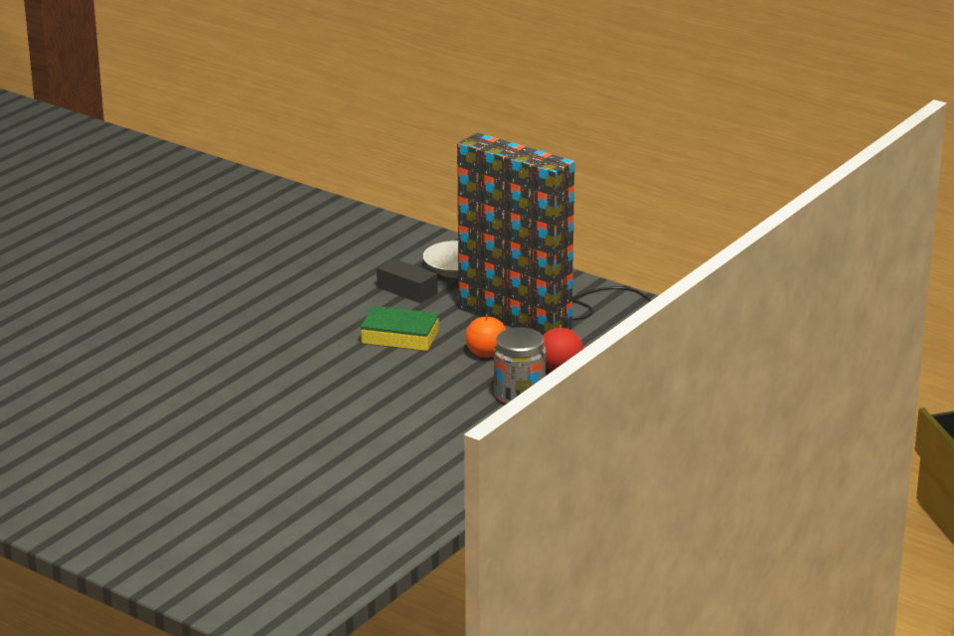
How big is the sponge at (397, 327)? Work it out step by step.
Physical size ≈ 11.8 cm
Edges: (362, 324), (437, 332)
Size in pixels = sqrt((437 - 362)^2 + (332 - 324)^2) = 75 px
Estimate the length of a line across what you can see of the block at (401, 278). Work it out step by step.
Physical size ≈ 10.4 cm
Edges: (377, 270), (436, 291)
Size in pixels = sqrt((436 - 377)^2 + (291 - 270)^2) = 63 px
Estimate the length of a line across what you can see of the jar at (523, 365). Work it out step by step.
Physical size ≈ 7.5 cm
Edges: (494, 365), (545, 365)
Size in pixels = 545 - 494 = 51 px
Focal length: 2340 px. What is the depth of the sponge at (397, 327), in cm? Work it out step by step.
Distance = focal length * physical size / size in pixels = 2340 * 11.8 / 75 = 368.2 cm
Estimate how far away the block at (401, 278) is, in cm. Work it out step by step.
Distance = focal length * physical size / size in pixels = 2340 * 10.4 / 63 = 386.3 cm
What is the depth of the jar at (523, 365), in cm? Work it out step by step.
Distance = focal length * physical size / size in pixels = 2340 * 7.5 / 51 = 344.1 cm
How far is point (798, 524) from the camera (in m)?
3.362
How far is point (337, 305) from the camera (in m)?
3.798
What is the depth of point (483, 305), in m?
3.748
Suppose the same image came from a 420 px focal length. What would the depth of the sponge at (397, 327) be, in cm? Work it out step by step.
Distance = focal length * physical size / size in pixels = 420 * 11.8 / 75 = 66.1 cm
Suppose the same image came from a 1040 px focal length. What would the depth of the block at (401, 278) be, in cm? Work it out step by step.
Distance = focal length * physical size / size in pixels = 1040 * 10.4 / 63 = 171.7 cm
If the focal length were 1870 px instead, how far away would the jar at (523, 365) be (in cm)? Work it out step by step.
Distance = focal length * physical size / size in pixels = 1870 * 7.5 / 51 = 275.0 cm
